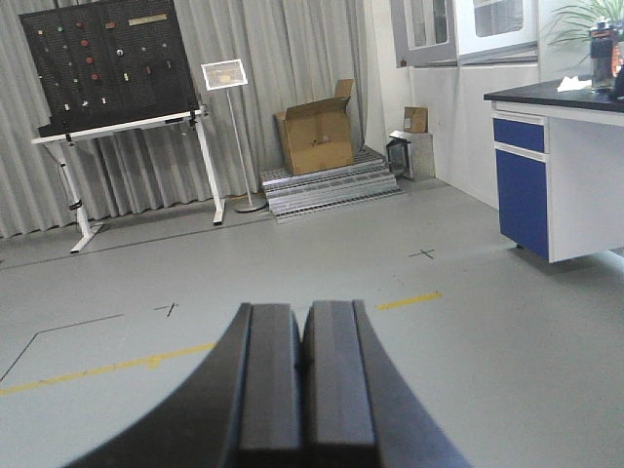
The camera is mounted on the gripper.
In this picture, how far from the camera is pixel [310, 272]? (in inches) roughly 98.0 inches
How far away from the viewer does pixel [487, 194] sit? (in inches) roughly 118.6 inches
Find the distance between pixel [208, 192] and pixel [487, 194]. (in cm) roughly 228.5 centimeters
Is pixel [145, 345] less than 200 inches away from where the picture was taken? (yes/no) yes
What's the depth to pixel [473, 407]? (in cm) roughly 142.5 centimeters
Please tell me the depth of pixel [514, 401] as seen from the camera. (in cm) roughly 142.1 centimeters
